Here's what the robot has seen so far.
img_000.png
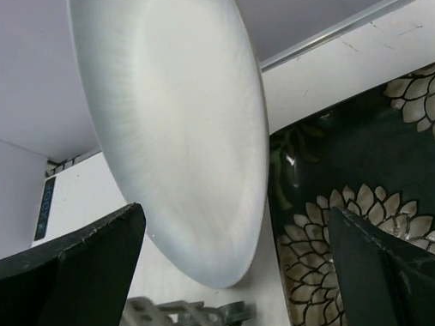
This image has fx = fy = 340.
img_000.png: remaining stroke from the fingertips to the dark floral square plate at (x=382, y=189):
82mm
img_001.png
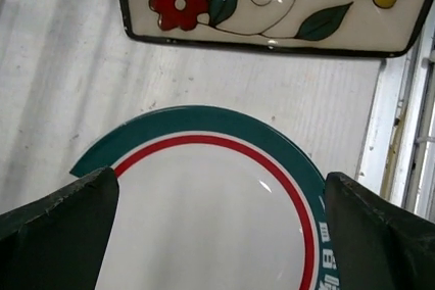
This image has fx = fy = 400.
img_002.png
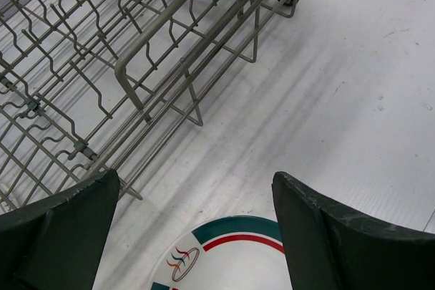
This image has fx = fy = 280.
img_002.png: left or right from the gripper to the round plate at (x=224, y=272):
right
